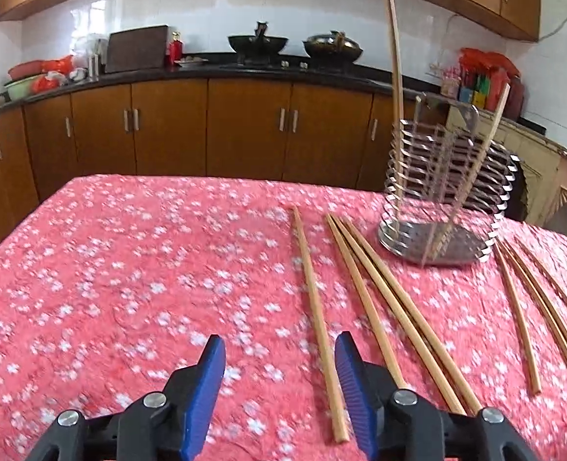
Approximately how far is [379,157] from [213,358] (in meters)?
1.49

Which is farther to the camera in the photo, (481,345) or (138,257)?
(138,257)

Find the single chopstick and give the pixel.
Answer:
[315,314]

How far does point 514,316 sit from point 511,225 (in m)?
0.29

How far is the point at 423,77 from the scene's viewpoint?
1702 mm

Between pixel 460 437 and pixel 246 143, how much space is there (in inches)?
56.31

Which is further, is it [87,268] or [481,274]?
[481,274]

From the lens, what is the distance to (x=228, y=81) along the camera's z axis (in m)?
1.23

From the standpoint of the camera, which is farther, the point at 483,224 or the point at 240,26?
the point at 240,26

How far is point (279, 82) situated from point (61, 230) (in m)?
1.20

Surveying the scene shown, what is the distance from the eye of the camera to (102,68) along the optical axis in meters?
1.55

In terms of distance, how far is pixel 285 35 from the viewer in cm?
157.8

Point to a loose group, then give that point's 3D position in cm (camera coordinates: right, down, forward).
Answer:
(400,309), at (9.3, 6.1, 22.2)

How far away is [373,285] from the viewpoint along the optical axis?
254mm

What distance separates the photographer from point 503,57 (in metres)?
1.43

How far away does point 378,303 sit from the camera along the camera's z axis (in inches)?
9.20

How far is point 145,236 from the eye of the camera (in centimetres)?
28.2

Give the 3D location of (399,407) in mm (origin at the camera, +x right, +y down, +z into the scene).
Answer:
(31, 46, 66)

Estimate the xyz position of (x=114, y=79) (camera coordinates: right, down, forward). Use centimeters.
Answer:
(-80.8, -75.6, 117.8)
